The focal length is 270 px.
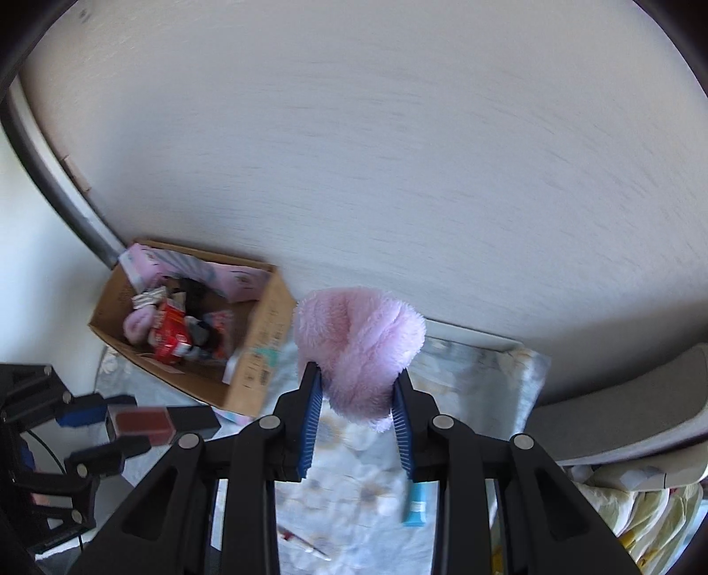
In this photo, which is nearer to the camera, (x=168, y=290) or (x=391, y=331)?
(x=391, y=331)

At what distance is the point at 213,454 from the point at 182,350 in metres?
0.328

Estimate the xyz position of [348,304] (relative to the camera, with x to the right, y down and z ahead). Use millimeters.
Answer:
(-2, 4, 121)

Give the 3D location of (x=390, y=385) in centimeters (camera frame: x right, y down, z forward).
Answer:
(1.5, 3.6, 10.3)

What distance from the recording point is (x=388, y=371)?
0.103m

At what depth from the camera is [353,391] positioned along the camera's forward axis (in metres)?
0.104

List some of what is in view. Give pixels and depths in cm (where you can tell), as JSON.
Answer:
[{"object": "fluffy pale pink cloth puff", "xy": [358, 349], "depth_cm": 10.8}, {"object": "red packet", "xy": [170, 335], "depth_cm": 30.7}, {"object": "open brown cardboard box", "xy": [248, 354], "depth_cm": 27.5}, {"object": "bottle", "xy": [146, 422]}]

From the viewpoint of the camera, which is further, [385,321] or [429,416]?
[385,321]

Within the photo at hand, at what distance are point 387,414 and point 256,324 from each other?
21.5cm

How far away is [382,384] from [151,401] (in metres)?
0.400

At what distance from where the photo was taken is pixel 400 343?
0.355 ft

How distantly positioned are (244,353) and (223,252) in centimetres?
14.9

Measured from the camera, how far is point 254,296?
0.360 meters

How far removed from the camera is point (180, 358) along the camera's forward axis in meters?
0.329

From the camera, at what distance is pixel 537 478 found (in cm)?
4.8

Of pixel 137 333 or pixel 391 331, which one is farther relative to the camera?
pixel 137 333

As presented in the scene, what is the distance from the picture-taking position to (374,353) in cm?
10.6

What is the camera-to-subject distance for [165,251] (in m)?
0.349
